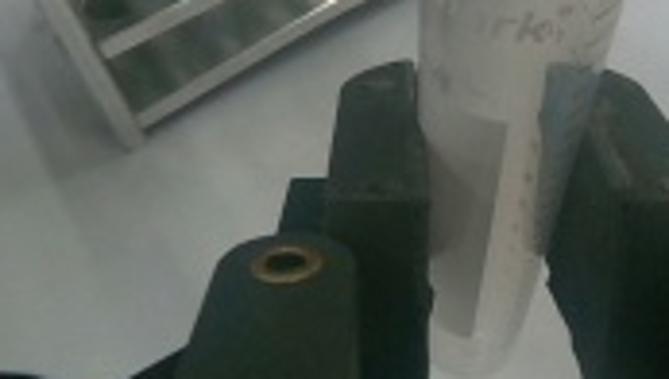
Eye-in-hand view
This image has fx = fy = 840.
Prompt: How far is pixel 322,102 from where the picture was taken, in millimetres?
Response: 270 millimetres

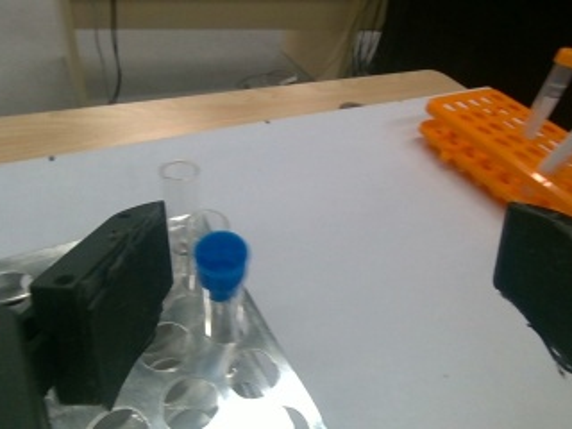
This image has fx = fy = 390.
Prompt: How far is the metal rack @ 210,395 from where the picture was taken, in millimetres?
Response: 131 millimetres

